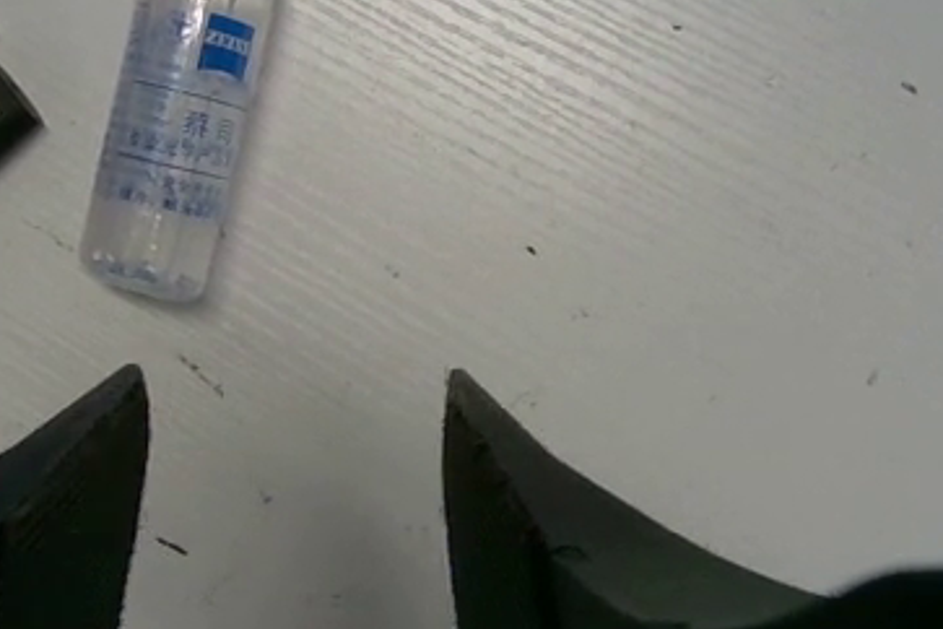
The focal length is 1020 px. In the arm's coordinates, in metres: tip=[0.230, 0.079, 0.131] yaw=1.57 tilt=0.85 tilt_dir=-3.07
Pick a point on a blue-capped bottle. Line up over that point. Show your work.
Blue-capped bottle: pixel (183, 107)
Spot straight below the gripper: (350, 324)
Gap right in the picture ≈ -0.037 m
Gap up in the picture ≈ 0.053 m
Picture right, in the arm's axes = (cos(yaw), sin(yaw)) = (cos(1.57), sin(1.57)) = (0.001, 1.000)
Picture up, in the arm's axes = (-sin(yaw), cos(yaw)) = (-1.000, 0.001)
Move = gap right · picture right + gap up · picture up = -0.037 · (0.001, 1.000) + 0.053 · (-1.000, 0.001) = (-0.053, -0.037) m
New position = tip + move = (0.230, 0.079) + (-0.053, -0.037) = (0.177, 0.042) m
Length of the move = √((-0.053)² + (-0.037)²) = 0.065 m
Already lined up (within 0.02 m)? 0.065 ≥ 0.02, so no
